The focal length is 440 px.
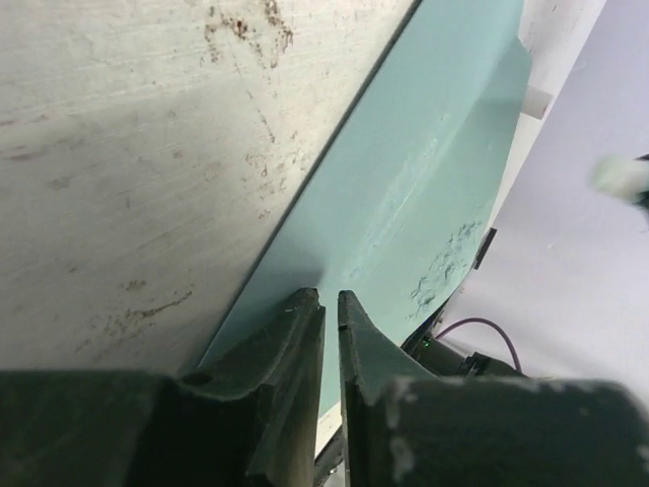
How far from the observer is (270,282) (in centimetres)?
12.4

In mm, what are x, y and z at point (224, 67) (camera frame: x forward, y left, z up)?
(72, 16, 29)

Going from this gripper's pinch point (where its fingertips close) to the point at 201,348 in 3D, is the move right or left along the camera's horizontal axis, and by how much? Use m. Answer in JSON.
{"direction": "left", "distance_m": 0.032}

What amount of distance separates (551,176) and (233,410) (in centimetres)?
72.6

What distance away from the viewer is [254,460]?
0.198ft

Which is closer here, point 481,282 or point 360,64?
point 360,64

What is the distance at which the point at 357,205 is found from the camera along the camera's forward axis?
0.148 m

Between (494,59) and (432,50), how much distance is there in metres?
0.077

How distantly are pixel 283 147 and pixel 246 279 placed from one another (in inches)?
1.43

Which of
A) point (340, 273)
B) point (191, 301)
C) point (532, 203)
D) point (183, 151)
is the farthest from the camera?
point (532, 203)

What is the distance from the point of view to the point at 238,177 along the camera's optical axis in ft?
0.294

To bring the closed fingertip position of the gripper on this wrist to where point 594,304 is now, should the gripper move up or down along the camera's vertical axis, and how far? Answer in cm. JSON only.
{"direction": "down", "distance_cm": 8.5}

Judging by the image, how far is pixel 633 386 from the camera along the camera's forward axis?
2.439 feet

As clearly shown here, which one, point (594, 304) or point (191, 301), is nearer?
point (191, 301)

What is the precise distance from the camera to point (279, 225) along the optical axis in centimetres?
11.4

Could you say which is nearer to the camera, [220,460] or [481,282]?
[220,460]

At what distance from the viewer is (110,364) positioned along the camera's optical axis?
0.280ft

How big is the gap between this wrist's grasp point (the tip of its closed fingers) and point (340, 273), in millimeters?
19

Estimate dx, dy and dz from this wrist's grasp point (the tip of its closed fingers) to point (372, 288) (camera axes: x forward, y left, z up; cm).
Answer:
(6.1, -2.3, -0.3)

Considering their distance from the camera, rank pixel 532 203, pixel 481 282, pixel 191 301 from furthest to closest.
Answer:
pixel 481 282 > pixel 532 203 > pixel 191 301

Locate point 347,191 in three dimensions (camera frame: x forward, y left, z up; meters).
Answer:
(0.136, -0.007, 0.016)

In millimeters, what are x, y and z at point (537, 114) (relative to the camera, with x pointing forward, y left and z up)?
(332, -165, 100)

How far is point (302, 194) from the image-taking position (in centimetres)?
11.5

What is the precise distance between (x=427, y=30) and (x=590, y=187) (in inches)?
24.97

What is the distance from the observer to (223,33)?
68 millimetres
